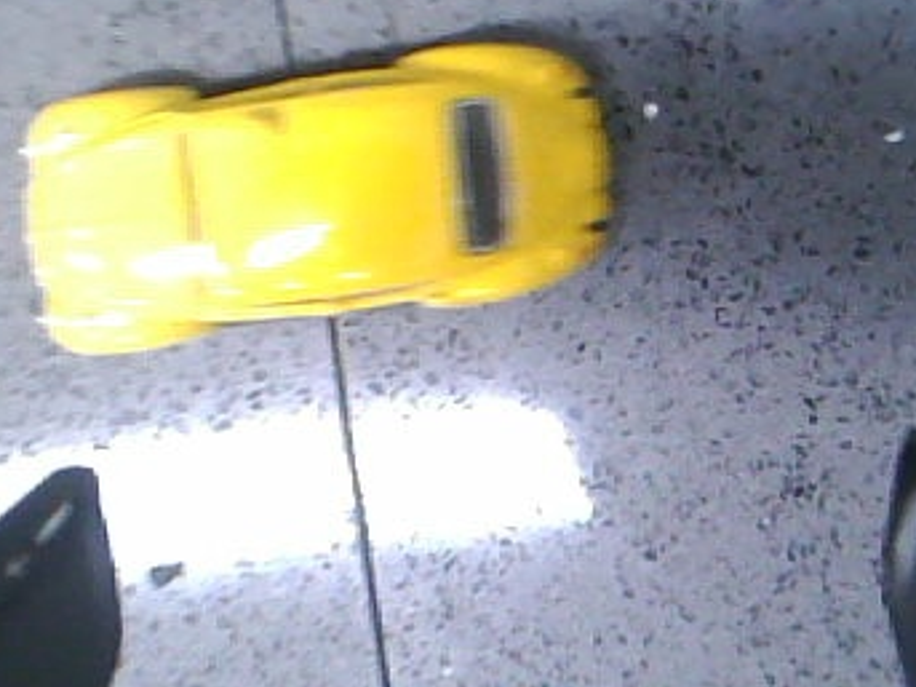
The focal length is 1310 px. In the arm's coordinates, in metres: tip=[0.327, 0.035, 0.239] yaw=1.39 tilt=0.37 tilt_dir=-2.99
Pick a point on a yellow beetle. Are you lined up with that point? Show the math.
Yellow beetle: pixel (441, 177)
Spot straight below the gripper: (606, 343)
Error right in the image ≈ -0.025 m
Error up in the image ≈ 0.032 m
Image right, in the arm's axes = (cos(yaw), sin(yaw)) = (cos(1.39), sin(1.39)) = (0.180, 0.984)
Image up, in the arm's axes = (-sin(yaw), cos(yaw)) = (-0.984, 0.180)
Move = error right × image right + error up × image up = -0.025 × (0.180, 0.984) + 0.032 × (-0.984, 0.180) = (-0.036, -0.019) m
New position = tip + move = (0.327, 0.035) + (-0.036, -0.019) = (0.291, 0.016) m
Length of the move = √((-0.036)² + (-0.019)²) = 0.041 m
Lined up (within 0.02 m)? 0.041 ≥ 0.02, so no
